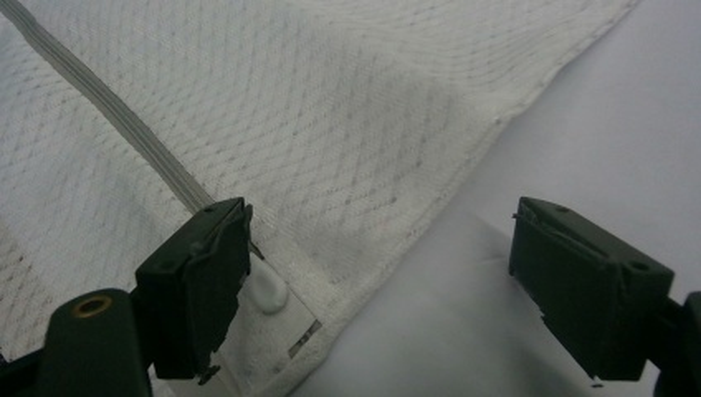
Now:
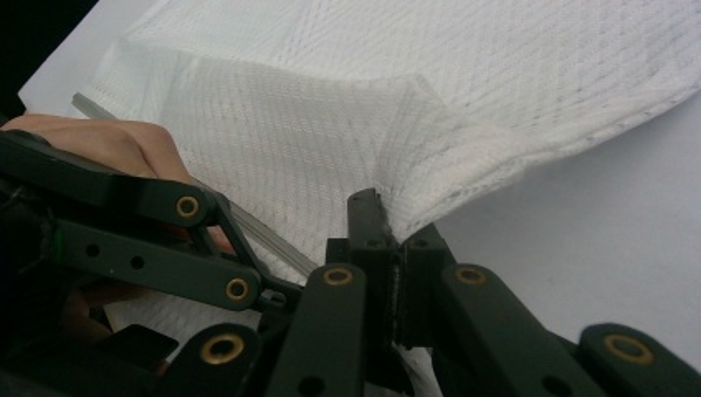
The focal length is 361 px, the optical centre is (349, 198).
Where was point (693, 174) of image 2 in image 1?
[583, 115]
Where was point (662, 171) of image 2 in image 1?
[563, 109]
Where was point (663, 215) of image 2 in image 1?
[559, 143]
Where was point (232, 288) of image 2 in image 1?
moved
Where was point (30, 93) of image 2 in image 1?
out of view
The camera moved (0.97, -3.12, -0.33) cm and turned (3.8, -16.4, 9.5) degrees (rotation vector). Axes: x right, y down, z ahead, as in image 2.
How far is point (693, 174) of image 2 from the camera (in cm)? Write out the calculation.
In image 1: (583, 115)
Lens distortion: small
Without the rotation = (583, 115) rotated by (-3.8, 16.4, -9.5) degrees = (739, 64)
Shift in y = 64 - 174 = -110 px
Pixels from centre = 64 - 198 = -134 px
Depth = (focal length * move down - pixels from centre * move ahead) / shift = (361 * (-3.12) - (-134) * (-0.33)) / (-110) = (-1126.32 - 44.22) / (-110) = -1170.54 / (-110) = 10.6 cm
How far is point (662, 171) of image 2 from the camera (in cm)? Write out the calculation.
In image 1: (563, 109)
Lens distortion: small
Without the rotation = (563, 109) rotated by (-3.8, 16.4, -9.5) degrees = (707, 64)
Shift in y = 64 - 171 = -107 px
Pixels from centre = 64 - 198 = -134 px
Depth = (focal length * move down - pixels from centre * move ahead) / shift = (361 * (-3.12) - (-134) * (-0.33)) / (-107) = (-1126.32 - 44.22) / (-107) = -1170.54 / (-107) = 10.9 cm
